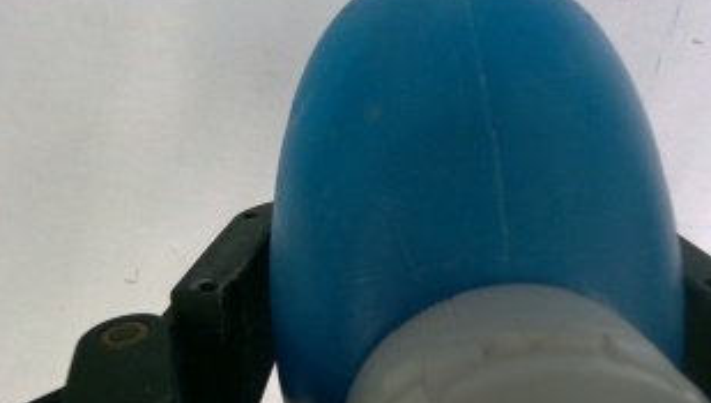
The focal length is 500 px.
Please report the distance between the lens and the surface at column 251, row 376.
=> About 0.083 metres.
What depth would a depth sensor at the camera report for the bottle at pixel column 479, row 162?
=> About 0.069 metres.
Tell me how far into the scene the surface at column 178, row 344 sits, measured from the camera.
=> About 0.077 metres.
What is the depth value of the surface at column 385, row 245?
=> About 0.069 metres.
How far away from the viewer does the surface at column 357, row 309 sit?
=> About 0.069 metres.
